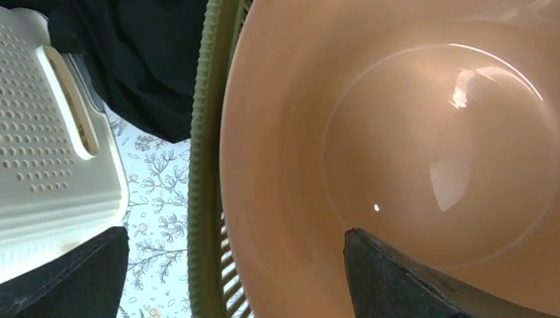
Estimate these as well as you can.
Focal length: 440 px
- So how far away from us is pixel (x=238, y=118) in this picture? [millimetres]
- Approx. 140mm
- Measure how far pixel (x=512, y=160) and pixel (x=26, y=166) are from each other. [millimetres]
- Approx. 323mm
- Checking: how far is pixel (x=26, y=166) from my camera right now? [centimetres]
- Approx. 32.0cm
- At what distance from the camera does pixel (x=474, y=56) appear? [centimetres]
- Approx. 21.1cm
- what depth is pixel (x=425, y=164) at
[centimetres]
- Approx. 21.5cm
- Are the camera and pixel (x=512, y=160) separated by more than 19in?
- No
